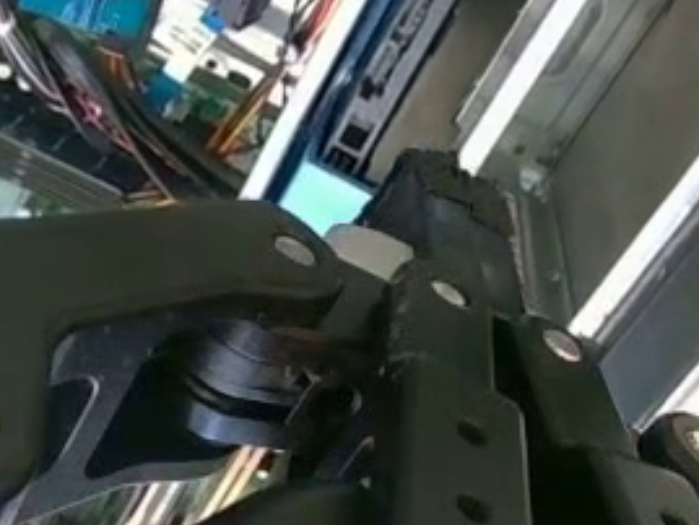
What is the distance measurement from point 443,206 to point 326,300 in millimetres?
44

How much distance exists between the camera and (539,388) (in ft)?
0.385

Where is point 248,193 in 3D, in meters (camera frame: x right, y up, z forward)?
(-0.024, 0.016, 0.244)

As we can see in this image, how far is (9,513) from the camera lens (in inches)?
2.78

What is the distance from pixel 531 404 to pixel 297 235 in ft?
0.108

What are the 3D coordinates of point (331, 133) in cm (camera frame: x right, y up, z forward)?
(-0.4, 2.9, 23.1)

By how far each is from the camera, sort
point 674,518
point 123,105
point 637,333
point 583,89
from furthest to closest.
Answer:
point 583,89 > point 123,105 > point 637,333 > point 674,518

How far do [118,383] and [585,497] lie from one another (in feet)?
0.153

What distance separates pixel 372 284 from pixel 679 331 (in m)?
0.115

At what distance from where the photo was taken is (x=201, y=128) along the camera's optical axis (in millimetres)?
380

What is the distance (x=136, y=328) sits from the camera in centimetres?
9.4

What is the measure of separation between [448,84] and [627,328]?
0.065 m

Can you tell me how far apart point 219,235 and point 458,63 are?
12.2 centimetres

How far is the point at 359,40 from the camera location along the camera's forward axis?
223 millimetres

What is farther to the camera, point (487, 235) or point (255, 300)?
point (487, 235)

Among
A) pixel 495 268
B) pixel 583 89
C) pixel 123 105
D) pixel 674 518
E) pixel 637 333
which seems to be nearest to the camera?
pixel 674 518

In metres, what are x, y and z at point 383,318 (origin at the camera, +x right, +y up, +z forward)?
(0.004, -0.006, 0.119)

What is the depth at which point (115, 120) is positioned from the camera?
1.021 ft

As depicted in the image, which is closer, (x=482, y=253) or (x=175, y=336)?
(x=175, y=336)

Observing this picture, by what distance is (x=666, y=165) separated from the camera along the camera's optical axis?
28.1 cm

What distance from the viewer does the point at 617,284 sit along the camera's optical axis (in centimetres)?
22.3

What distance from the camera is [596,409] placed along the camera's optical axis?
11.7cm

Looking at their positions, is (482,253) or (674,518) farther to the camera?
(482,253)
